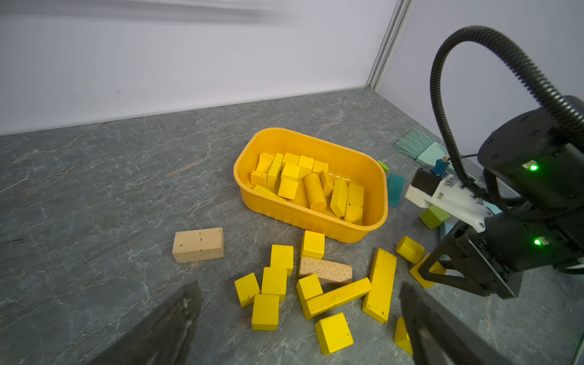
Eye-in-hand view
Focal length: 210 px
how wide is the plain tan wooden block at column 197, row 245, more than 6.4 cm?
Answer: No.
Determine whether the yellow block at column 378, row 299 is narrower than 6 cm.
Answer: Yes.
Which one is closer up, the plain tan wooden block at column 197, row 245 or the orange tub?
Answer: The plain tan wooden block.
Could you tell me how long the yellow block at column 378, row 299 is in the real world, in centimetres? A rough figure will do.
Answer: 9 cm.
